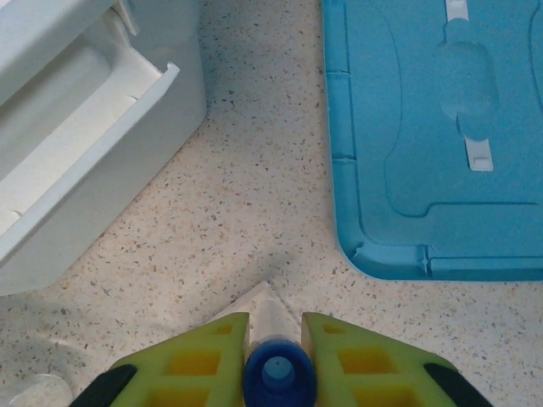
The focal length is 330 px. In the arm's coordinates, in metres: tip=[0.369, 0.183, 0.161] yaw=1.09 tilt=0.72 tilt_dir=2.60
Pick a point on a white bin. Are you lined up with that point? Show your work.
White bin: at (76, 178)
Spot straight below the gripper: (277, 330)
Gap right in the picture ≈ -0.059 m
Gap up in the picture ≈ 0.045 m
Picture right, in the arm's axes = (cos(yaw), sin(yaw)) = (cos(1.09), sin(1.09)) = (0.462, 0.887)
Picture up, in the arm's axes = (-sin(yaw), cos(yaw)) = (-0.887, 0.462)
Move = gap right × picture right + gap up × picture up = -0.059 × (0.462, 0.887) + 0.045 × (-0.887, 0.462) = (-0.067, -0.032) m
New position = tip + move = (0.369, 0.183) + (-0.067, -0.032) = (0.302, 0.151) m
Distance to move = √((-0.067)² + (-0.032)²) = 0.074 m
Lined up (within 0.02 m)? 0.074 ≥ 0.02, so no
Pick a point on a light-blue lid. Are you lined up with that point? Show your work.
Light-blue lid: at (424, 127)
Spot straight below the gripper: (277, 330)
Gap right in the picture ≈ 0.129 m
Gap up in the picture ≈ 0.140 m
Picture right, in the arm's axes = (cos(yaw), sin(yaw)) = (cos(1.09), sin(1.09)) = (0.462, 0.887)
Picture up, in the arm's axes = (-sin(yaw), cos(yaw)) = (-0.887, 0.462)
Move = gap right × picture right + gap up × picture up = 0.129 × (0.462, 0.887) + 0.140 × (-0.887, 0.462) = (-0.065, 0.179) m
New position = tip + move = (0.369, 0.183) + (-0.065, 0.179) = (0.304, 0.362) m
Distance to move = √((-0.065)² + 0.179²) = 0.190 m
Lined up (within 0.02 m)? 0.190 ≥ 0.02, so no
